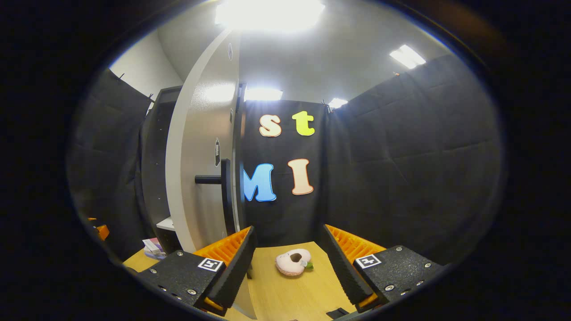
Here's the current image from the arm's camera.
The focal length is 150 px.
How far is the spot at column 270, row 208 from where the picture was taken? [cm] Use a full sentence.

From the viewpoint of this photo, the spot at column 270, row 208 is 92.3 cm away.

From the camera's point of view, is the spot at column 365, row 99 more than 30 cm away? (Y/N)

Y

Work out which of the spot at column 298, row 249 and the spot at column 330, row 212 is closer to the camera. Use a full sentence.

Looking at the spot at column 298, row 249 and the spot at column 330, row 212, the camera sits closer to the spot at column 298, row 249.

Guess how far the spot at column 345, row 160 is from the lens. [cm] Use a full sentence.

From the viewpoint of this photo, the spot at column 345, row 160 is 96.1 cm away.

